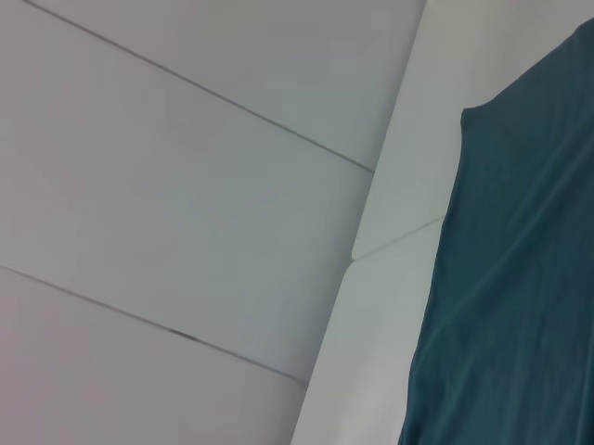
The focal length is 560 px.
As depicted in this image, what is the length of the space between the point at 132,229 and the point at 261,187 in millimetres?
224

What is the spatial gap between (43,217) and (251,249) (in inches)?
12.88

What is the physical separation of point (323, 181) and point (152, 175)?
0.29m

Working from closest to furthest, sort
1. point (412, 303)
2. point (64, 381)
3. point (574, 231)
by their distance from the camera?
point (574, 231) < point (412, 303) < point (64, 381)

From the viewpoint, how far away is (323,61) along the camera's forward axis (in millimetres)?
1044

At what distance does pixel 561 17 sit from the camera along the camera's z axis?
0.61 meters

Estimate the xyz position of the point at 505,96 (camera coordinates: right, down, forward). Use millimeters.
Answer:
(232, -147, 650)

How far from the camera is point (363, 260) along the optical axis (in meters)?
0.87

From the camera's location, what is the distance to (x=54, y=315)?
2.838 ft

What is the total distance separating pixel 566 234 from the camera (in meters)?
0.45

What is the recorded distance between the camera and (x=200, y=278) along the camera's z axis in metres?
0.92

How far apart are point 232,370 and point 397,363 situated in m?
0.36

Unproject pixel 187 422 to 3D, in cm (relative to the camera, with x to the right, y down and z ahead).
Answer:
(-17.9, 30.9, 88.5)

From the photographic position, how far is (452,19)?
0.94 m

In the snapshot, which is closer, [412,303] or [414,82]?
[412,303]

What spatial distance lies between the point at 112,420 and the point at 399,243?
0.51 m

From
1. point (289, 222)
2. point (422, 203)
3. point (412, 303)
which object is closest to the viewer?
point (412, 303)

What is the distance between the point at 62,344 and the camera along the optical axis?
862mm

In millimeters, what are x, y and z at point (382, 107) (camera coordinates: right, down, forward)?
(152, -223, 1063)

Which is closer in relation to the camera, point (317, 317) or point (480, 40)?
point (480, 40)

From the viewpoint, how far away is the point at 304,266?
3.179 feet

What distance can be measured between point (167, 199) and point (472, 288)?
554 millimetres
